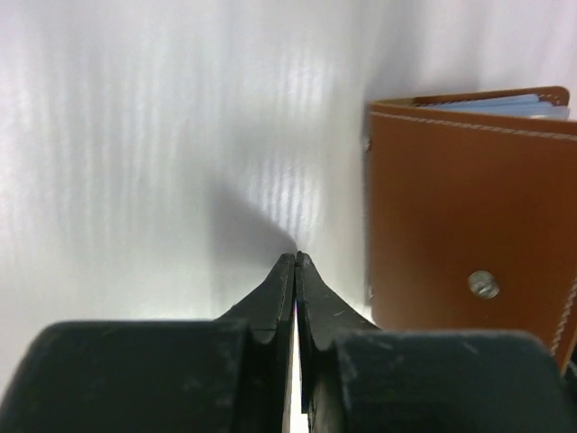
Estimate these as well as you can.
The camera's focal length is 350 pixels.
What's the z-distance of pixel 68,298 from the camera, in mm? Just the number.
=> 122
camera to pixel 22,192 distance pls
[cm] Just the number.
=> 10.5
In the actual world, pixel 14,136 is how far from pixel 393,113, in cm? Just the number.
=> 11.7
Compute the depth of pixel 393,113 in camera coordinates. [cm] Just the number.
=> 12.1
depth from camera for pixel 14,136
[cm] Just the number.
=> 9.9
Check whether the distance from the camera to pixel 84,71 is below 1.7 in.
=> No.
